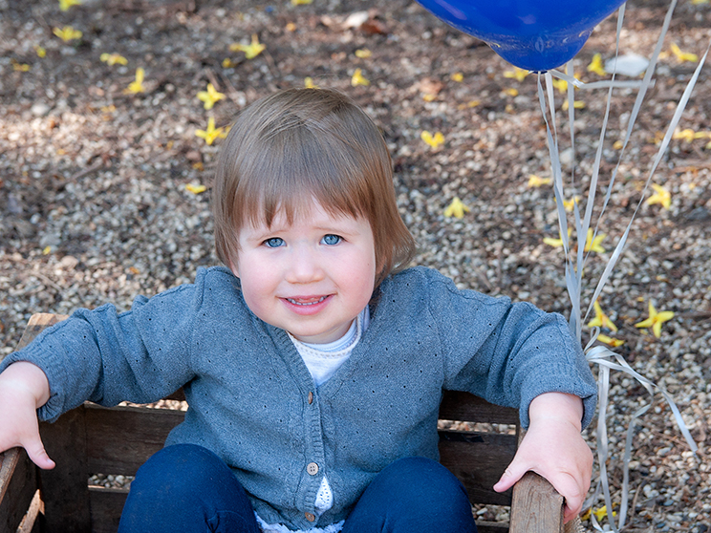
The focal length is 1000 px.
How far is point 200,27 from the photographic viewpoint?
381 centimetres

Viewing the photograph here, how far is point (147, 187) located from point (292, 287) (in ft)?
5.44

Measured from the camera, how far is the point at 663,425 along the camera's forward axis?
7.86ft

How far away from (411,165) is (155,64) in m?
1.08

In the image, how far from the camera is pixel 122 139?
3.27 meters

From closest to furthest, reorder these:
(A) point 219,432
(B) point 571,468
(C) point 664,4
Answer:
(B) point 571,468 → (A) point 219,432 → (C) point 664,4

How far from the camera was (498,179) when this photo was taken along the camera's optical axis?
310cm

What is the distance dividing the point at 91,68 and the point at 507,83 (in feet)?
4.87

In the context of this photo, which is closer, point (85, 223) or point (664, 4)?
point (85, 223)

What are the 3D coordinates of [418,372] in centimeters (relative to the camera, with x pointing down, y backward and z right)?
(18, -170, 11)

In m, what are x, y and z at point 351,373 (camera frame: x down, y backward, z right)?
(0.18, -1.68, -0.01)

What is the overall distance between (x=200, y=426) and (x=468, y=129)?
1.79 meters

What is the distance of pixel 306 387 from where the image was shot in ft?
5.50

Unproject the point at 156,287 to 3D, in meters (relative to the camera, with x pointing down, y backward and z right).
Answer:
(0.06, -2.76, -0.56)

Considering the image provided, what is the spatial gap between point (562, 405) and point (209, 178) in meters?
1.82

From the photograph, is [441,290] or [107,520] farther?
[107,520]

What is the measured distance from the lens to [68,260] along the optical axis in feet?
9.30

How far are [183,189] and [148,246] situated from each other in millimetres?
271

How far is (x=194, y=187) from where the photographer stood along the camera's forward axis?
10.00 ft

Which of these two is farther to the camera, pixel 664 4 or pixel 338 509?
pixel 664 4

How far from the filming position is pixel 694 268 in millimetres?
2752

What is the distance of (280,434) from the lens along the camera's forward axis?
1.69 m

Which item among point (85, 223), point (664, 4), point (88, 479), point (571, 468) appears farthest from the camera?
point (664, 4)
